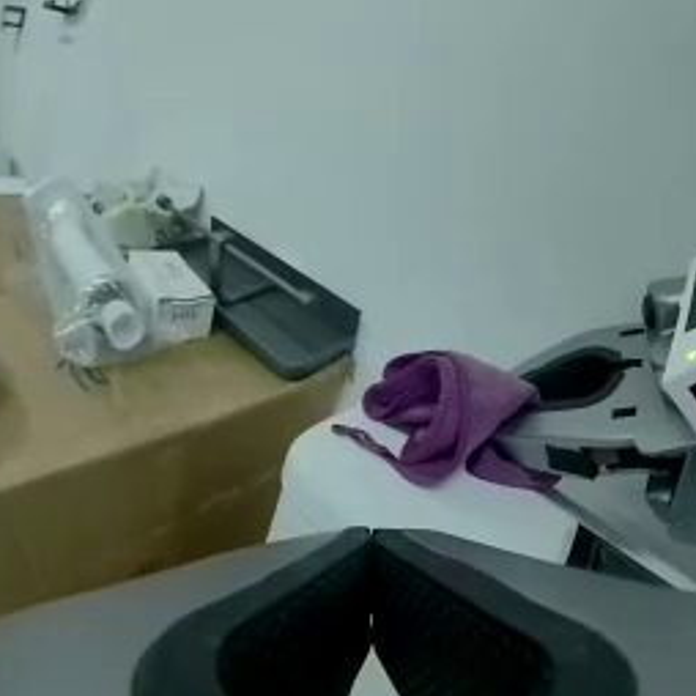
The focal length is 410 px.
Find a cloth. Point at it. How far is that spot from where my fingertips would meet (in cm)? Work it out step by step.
Where the fingertips would meet: at (392, 514), depth ≈ 11.0 cm
Cloth: at (453, 404), depth ≈ 19.9 cm
Forward = object depth − fingertip depth = 19.9 − 11.0 = 8.9 cm
Right of the fingertips ≈ 3.6 cm
Down from the fingertips ≈ -1.4 cm
Total distance = √(forward² + right² + down²) = √(8.9² + 3.6² + (-1.4)²) = 9.7 cm
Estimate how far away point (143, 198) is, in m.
0.507
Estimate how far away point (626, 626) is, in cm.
5.8
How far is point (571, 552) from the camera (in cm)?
18.5
